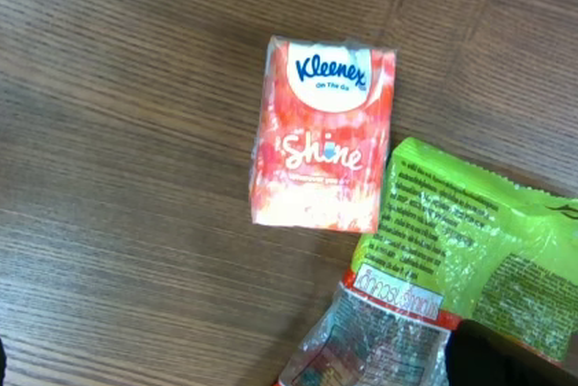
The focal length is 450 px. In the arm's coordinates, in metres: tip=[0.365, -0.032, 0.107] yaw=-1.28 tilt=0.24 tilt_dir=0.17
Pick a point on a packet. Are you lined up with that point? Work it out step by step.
Packet: at (328, 83)
Going straight down, the gripper lands at: (218, 203)
Offset right in the image ≈ 0.042 m
Offset up in the image ≈ 0.056 m
Image right, in the arm's axes = (cos(yaw), sin(yaw)) = (cos(-1.28), sin(-1.28)) = (0.287, -0.958)
Image up, in the arm's axes = (-sin(yaw), cos(yaw)) = (0.958, 0.287)
Move = offset right × image right + offset up × image up = 0.042 × (0.287, -0.958) + 0.056 × (0.958, 0.287) = (0.066, -0.024) m
New position = tip + move = (0.365, -0.032) + (0.066, -0.024) = (0.431, -0.056) m
Length of the move = √(0.066² + (-0.024)²) = 0.070 m
Lined up (within 0.02 m)? 0.070 ≥ 0.02, so no
